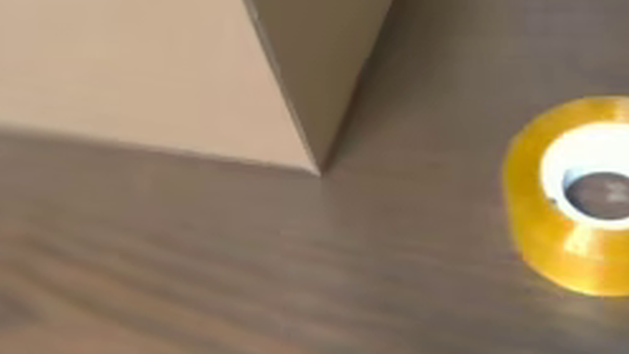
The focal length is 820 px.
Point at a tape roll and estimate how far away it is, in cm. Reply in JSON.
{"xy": [615, 251], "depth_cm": 20.9}
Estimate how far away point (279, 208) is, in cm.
26.9
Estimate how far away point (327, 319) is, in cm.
24.0
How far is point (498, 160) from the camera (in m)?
0.255
